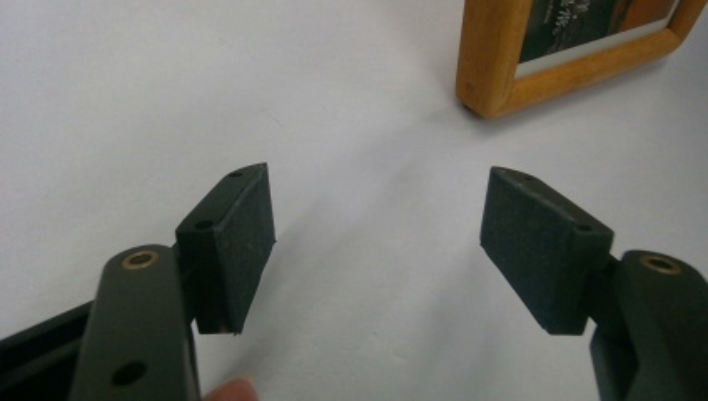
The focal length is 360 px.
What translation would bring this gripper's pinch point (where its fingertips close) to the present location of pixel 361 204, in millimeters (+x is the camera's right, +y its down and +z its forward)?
(-7, -1, 23)

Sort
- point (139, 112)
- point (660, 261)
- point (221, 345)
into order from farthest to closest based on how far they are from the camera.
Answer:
point (139, 112) → point (221, 345) → point (660, 261)

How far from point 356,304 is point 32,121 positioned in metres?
0.136

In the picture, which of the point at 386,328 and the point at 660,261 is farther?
the point at 386,328

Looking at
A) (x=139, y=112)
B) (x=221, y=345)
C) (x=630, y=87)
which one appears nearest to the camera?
(x=221, y=345)

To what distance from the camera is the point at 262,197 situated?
9.7 cm

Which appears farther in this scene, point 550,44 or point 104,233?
point 550,44

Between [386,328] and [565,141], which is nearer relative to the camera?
[386,328]

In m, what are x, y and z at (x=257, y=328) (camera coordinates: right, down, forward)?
(-0.030, 0.040, 0.112)

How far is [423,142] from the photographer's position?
0.490 feet

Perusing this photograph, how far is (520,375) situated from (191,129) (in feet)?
0.475

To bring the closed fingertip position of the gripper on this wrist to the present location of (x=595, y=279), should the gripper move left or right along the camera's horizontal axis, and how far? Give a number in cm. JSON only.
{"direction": "right", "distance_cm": 3.7}

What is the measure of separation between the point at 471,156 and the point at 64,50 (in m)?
0.173

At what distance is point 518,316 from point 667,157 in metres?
0.109

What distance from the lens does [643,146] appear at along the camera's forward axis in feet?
0.530

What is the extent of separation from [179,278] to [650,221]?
171 mm

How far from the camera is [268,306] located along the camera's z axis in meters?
0.115

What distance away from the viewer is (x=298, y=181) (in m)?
0.136

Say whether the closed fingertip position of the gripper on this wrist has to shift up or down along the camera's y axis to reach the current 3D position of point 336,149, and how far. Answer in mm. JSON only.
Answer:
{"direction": "up", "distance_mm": 22}

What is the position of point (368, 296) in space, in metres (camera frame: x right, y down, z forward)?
(0.005, 0.032, 0.120)

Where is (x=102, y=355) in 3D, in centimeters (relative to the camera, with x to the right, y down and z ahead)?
(-3.4, 2.1, 4.9)

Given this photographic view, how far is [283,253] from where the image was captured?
123mm

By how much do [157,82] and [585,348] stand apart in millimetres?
187

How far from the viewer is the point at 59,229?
11.8 centimetres

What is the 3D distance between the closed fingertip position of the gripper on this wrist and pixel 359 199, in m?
0.025

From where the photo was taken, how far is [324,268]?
0.123m

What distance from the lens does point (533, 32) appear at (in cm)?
13.2
